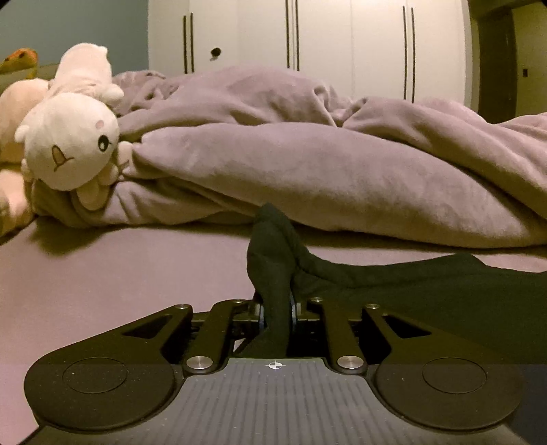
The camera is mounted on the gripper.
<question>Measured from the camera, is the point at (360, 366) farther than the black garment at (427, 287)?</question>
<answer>No</answer>
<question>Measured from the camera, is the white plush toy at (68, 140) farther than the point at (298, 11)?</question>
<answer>No</answer>
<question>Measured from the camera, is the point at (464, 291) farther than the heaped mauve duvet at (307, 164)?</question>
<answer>No</answer>
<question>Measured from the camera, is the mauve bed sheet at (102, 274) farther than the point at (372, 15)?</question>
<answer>No</answer>
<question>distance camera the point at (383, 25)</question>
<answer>116.6 centimeters</answer>
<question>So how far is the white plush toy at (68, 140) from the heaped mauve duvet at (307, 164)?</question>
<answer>31.7 centimeters</answer>
